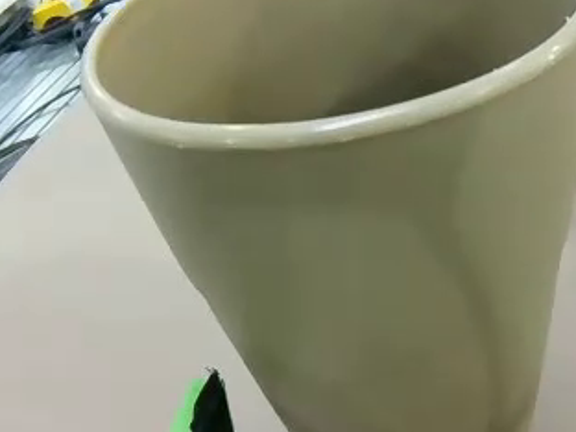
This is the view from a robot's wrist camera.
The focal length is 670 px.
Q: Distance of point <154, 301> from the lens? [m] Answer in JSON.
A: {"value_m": 0.290}
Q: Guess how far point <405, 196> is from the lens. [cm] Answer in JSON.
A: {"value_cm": 8.3}
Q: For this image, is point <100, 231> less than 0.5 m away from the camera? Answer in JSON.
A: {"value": true}
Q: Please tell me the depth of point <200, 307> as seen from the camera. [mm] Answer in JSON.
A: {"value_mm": 281}
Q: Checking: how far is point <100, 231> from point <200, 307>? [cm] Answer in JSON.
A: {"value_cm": 8.6}
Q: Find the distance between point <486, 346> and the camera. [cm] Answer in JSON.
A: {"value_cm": 11.1}
